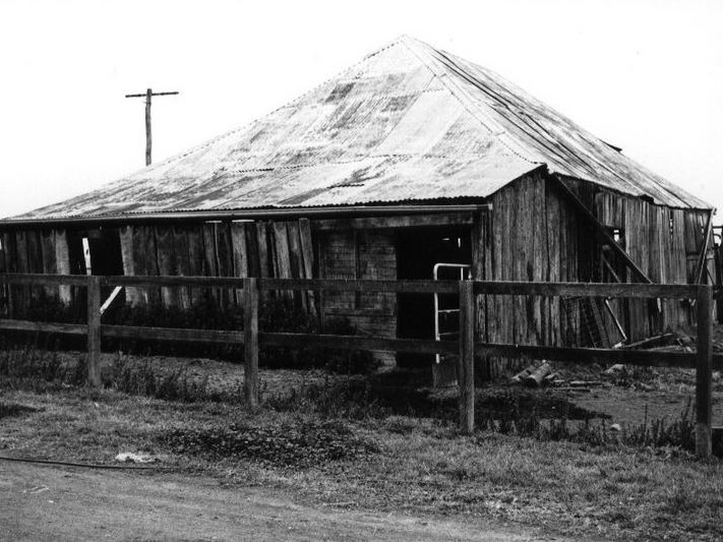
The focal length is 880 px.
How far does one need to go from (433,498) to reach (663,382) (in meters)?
8.39

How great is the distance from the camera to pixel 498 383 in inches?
501

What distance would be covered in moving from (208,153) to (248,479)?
16.2m

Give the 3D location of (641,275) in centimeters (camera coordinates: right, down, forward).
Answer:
(544, 8, 1713)

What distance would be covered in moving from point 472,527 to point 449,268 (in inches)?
432

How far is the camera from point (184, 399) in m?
9.33

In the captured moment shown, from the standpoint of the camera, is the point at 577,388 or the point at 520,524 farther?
the point at 577,388

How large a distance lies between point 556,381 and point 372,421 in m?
5.49

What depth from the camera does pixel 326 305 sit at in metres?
15.1

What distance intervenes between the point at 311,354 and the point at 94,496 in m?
8.23

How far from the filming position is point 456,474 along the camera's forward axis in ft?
20.8

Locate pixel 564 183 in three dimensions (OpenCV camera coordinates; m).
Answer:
(3.77, -1.62, 16.34)

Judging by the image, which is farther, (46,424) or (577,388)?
(577,388)

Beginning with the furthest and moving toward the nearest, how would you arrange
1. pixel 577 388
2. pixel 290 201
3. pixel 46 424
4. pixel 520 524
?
pixel 290 201, pixel 577 388, pixel 46 424, pixel 520 524

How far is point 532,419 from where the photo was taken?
7.69m

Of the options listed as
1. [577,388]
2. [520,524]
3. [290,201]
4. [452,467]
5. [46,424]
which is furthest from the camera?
[290,201]

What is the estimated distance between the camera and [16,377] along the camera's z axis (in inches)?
419

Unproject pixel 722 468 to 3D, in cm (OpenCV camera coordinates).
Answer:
(261, 143, 637)

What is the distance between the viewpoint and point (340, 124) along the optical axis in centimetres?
1953

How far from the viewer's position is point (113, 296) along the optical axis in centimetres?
1675

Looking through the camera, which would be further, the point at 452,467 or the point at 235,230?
the point at 235,230

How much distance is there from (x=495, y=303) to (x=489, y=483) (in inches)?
330

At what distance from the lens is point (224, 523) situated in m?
5.22
